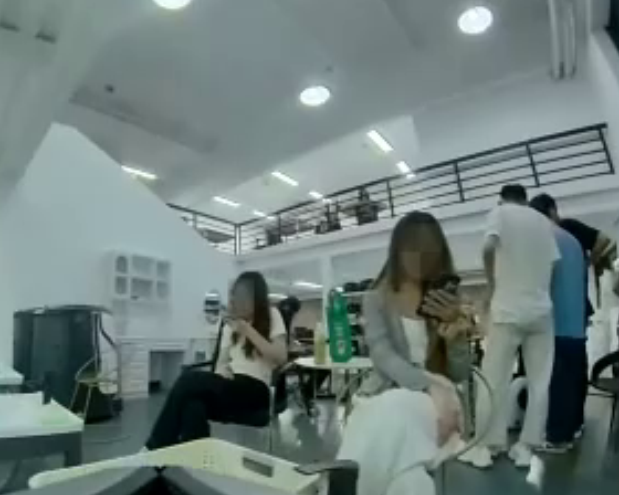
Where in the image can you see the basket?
(211, 462)

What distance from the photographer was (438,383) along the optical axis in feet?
3.372

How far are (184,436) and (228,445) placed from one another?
0.933 m

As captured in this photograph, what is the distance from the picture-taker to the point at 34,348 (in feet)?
6.852

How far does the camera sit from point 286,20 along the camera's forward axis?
4.766 m

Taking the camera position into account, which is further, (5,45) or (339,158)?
(339,158)

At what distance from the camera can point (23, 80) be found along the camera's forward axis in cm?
166.9

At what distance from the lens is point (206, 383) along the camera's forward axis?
4.562 ft

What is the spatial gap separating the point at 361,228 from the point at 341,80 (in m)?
2.676

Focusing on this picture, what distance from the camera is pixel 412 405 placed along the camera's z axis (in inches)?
31.09

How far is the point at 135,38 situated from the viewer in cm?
431.6

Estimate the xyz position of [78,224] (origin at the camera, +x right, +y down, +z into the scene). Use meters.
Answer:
(-2.644, -0.373, 3.314)

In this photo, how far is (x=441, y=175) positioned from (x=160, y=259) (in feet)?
15.255

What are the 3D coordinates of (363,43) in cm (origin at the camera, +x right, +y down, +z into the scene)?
(104.2, -321.4, 539.0)

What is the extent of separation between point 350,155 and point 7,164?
5.995 meters

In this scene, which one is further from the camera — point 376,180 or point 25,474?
point 376,180

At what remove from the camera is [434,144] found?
605.9 cm

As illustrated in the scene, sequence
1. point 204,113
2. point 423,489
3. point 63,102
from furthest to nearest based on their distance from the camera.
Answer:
point 204,113
point 63,102
point 423,489
